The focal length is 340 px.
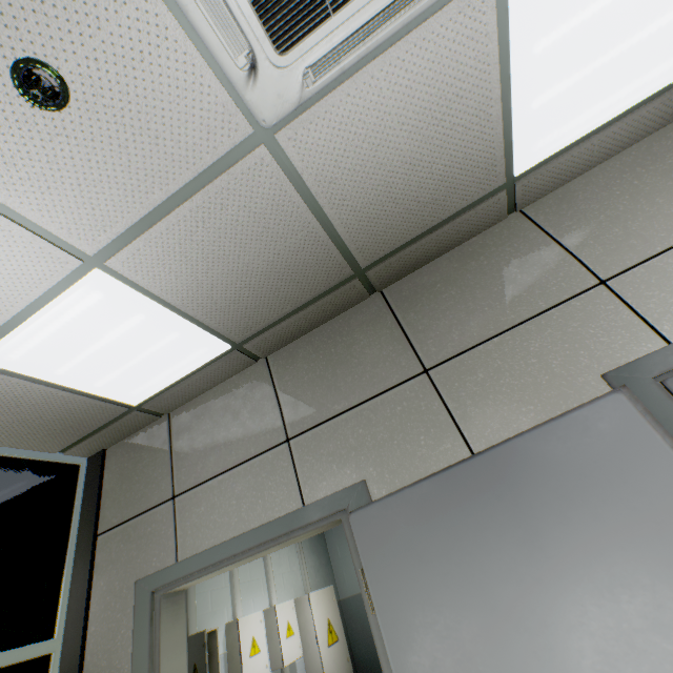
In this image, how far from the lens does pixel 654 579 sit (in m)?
1.05

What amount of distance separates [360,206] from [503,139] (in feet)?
2.62

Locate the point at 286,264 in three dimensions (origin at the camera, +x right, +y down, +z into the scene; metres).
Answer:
(-0.29, -0.41, 1.93)

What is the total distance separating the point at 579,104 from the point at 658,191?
66 centimetres

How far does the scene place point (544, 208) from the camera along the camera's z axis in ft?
6.77

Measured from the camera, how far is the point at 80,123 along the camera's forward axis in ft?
3.85

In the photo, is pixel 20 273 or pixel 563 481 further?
pixel 20 273

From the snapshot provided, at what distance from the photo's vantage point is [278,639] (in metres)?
3.48

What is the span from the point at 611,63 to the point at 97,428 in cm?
390

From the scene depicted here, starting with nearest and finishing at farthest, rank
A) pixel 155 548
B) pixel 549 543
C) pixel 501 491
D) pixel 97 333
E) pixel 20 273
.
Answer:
pixel 549 543, pixel 501 491, pixel 20 273, pixel 97 333, pixel 155 548

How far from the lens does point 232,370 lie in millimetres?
2586

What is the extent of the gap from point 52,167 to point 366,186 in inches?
50.8

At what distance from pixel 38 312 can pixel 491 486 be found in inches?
90.6

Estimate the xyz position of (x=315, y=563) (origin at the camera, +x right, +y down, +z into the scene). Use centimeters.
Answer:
(-30, 330, 491)

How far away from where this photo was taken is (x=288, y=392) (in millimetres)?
2338

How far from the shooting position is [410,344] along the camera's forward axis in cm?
208

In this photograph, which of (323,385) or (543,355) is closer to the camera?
(543,355)

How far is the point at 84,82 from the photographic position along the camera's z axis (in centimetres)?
110

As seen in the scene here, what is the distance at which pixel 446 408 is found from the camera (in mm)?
1822

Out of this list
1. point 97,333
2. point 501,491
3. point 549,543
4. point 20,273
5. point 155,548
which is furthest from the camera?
point 155,548

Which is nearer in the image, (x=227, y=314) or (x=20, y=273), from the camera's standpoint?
(x=20, y=273)

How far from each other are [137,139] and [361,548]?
78.3 inches

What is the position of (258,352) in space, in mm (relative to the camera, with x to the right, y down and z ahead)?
(-582, 121, 2502)
